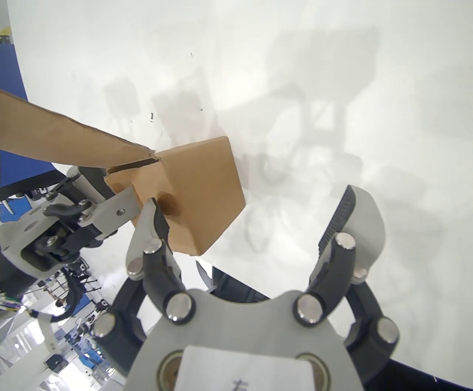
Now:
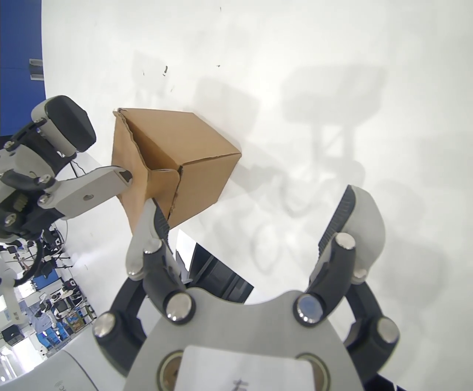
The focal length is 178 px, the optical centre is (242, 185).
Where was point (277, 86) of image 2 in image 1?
[259, 124]
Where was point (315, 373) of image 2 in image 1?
on the gripper
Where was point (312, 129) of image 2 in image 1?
[299, 160]
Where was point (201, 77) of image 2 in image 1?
[187, 121]
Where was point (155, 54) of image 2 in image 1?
[138, 103]
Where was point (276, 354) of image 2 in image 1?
on the gripper
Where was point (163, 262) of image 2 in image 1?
on the gripper
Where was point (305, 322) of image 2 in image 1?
on the gripper
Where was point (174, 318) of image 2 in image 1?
on the gripper
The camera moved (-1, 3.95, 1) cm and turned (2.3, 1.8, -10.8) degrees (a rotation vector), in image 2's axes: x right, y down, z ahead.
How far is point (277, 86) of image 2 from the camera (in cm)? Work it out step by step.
In image 1: (259, 124)
Lens distortion: small
With the camera's turn undone = (259, 124) rotated by (-2.3, -1.8, 10.8) degrees = (264, 136)
Parallax in y = 136 - 86 = 50 px
Pixels from centre = 136 - 185 = -49 px
Depth = (focal length * move down - pixels from centre * move ahead) / parallax = (178 * 3.95 - (-49) * 1) / 50 = (703.1 - (-49)) / 50 = 752.1 / 50 = 15.0 cm
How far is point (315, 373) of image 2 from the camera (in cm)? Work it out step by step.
In image 1: it moves with the camera, so can't triangulate
Depth by eye: about 4.4 cm
